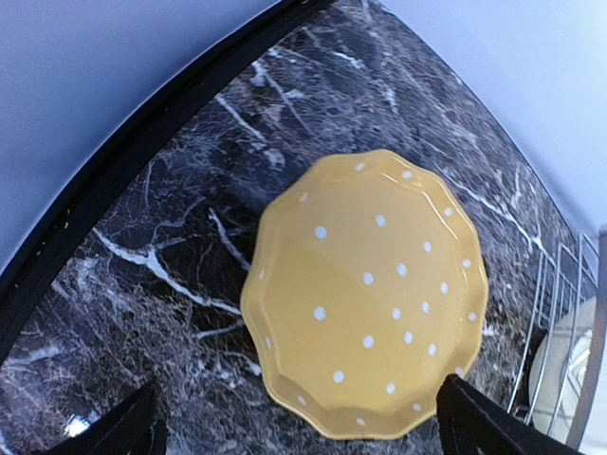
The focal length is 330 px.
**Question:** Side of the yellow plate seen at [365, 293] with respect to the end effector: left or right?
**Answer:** Right

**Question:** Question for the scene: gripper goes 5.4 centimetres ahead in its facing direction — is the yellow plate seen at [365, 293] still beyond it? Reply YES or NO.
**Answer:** YES

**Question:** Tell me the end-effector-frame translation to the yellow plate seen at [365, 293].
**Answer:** 4.3 centimetres to the right; 3.6 centimetres down; 11.0 centimetres forward

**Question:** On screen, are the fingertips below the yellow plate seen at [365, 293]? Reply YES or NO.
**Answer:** YES

